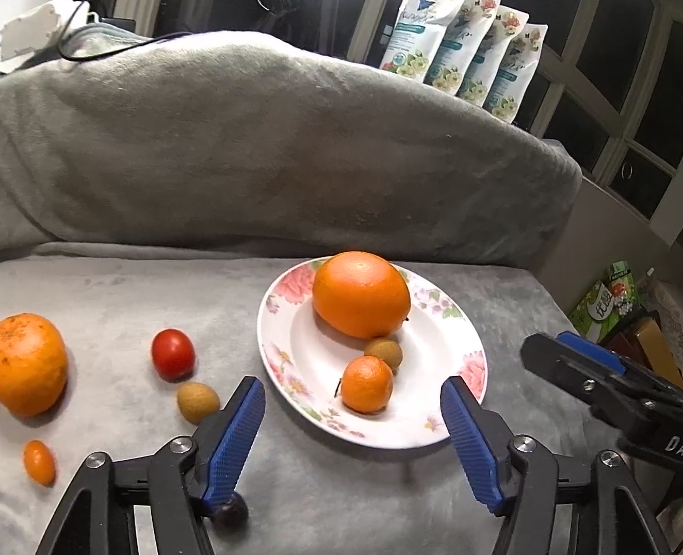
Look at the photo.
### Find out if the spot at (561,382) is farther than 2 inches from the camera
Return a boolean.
True

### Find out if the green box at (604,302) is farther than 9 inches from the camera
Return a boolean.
True

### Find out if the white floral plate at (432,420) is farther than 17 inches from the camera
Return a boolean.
False

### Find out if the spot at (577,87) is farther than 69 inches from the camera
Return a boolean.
False

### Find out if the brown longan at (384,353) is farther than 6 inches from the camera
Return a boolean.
True

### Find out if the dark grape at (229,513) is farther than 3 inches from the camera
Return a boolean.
True

